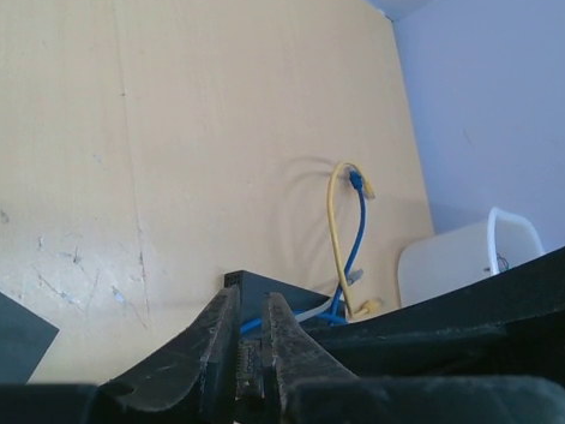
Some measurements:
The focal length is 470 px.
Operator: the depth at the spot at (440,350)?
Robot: 15.2 centimeters.
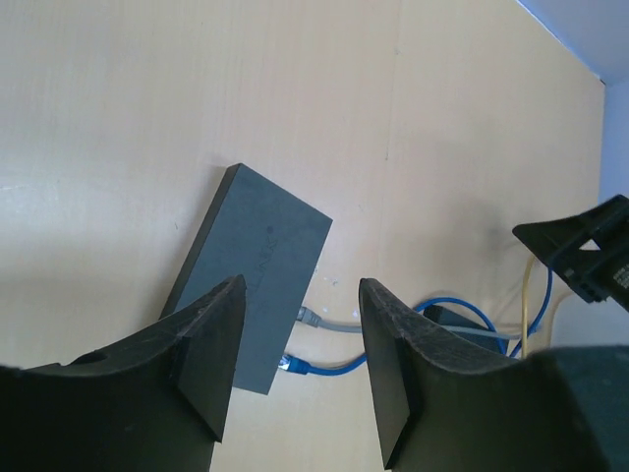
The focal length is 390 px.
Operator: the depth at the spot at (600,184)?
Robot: 77.1 centimeters.
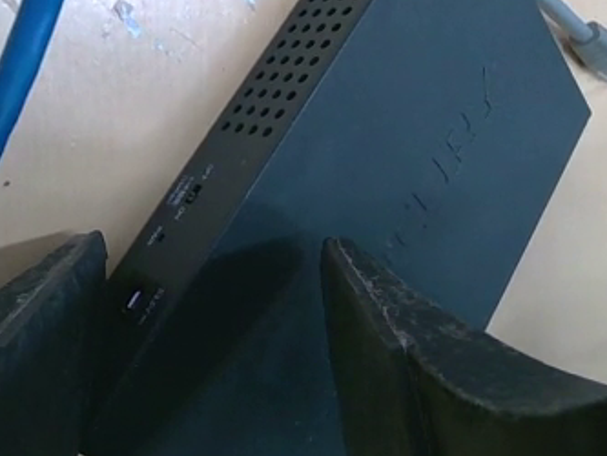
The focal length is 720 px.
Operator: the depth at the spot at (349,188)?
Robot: 16.6 centimeters.
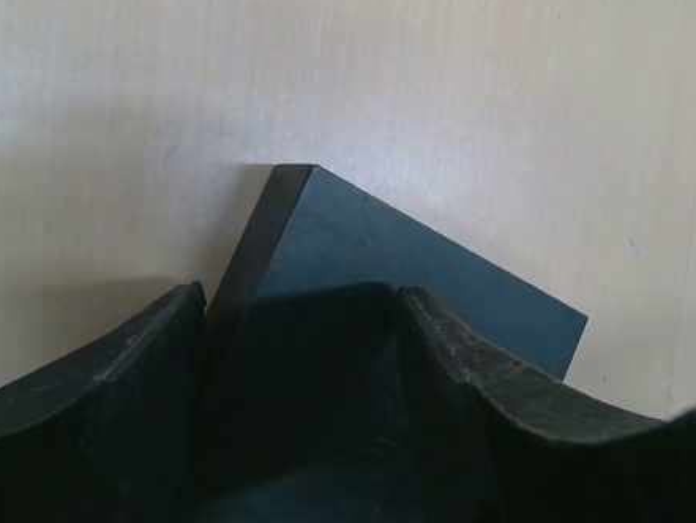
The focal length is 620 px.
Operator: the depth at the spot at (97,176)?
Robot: 14.1 centimeters.
